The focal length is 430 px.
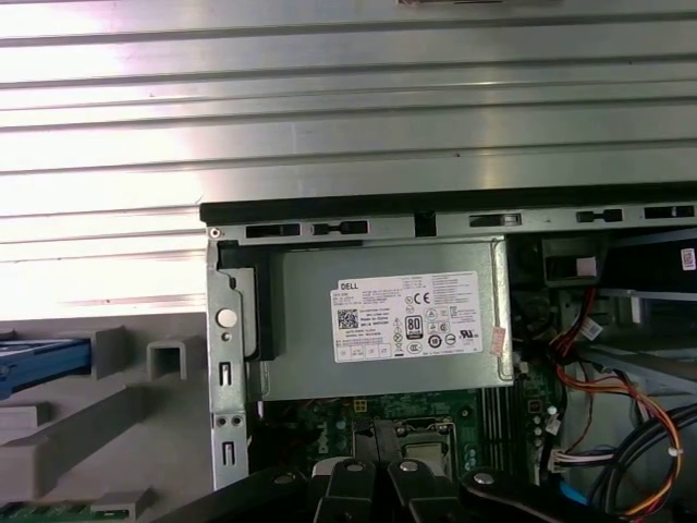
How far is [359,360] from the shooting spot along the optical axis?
0.221m

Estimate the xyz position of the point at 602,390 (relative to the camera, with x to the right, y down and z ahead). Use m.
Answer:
(0.192, 0.094, 0.323)

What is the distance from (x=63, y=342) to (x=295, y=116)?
0.261 meters

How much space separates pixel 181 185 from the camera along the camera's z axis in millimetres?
381

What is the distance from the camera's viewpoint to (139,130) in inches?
15.04

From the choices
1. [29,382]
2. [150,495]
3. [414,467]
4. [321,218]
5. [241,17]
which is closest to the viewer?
[414,467]

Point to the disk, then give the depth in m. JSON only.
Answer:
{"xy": [44, 361], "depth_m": 0.282}

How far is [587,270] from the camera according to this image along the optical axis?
0.229 m

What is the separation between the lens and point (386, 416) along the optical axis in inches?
14.05

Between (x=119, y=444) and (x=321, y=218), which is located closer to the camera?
(x=321, y=218)

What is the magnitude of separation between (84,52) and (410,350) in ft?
1.286

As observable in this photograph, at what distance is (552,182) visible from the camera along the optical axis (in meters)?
0.389

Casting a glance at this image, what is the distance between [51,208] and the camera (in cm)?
37.8

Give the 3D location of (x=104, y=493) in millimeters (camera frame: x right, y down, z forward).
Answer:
(-208, 192, 362)

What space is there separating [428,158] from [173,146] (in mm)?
228

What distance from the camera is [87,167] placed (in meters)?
0.380

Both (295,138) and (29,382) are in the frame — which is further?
(295,138)

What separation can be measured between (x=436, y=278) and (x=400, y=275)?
0.019m
